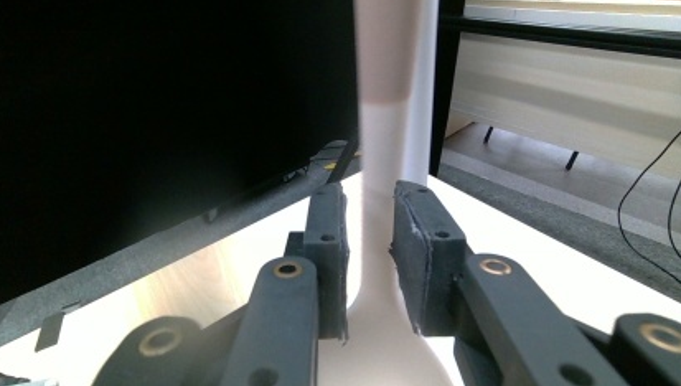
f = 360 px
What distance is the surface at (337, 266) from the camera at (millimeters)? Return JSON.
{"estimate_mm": 75}
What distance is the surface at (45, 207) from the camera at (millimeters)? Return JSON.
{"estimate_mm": 970}
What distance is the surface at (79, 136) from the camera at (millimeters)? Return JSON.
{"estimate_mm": 933}
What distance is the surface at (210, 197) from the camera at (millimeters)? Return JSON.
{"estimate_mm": 1289}
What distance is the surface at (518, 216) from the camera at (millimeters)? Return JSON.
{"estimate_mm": 1479}
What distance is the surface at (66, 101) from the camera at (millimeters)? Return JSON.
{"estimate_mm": 877}
